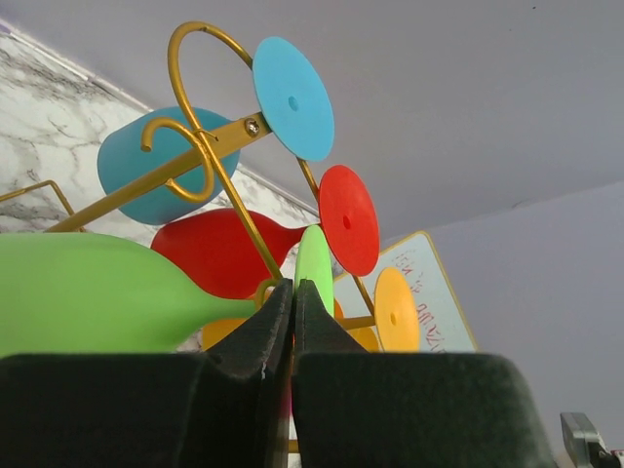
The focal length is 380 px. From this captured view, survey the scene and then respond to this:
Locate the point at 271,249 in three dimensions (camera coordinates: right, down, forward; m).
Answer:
(-0.032, 0.007, 0.276)

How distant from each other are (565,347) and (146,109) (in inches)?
37.81

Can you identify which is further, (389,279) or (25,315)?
(389,279)

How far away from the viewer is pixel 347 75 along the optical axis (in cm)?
51.9

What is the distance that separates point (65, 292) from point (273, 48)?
16.7 cm

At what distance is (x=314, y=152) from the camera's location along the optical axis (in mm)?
231

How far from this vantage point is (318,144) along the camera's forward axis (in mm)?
236

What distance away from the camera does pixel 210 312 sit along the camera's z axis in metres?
0.177

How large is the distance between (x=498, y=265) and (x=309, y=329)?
3.241 feet

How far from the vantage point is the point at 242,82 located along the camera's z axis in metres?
0.530

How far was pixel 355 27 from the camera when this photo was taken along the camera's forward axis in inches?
17.58

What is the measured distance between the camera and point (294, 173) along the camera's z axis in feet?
2.517

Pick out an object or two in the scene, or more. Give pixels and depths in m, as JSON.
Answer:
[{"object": "green bowl", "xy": [88, 292], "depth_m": 0.163}]

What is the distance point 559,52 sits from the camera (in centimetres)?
48.0

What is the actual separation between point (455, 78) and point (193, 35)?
1.142 ft

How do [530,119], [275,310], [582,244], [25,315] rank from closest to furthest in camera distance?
[275,310] → [25,315] → [530,119] → [582,244]

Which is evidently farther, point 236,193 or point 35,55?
point 35,55

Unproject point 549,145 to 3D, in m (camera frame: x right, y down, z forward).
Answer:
(0.429, -0.171, 0.694)
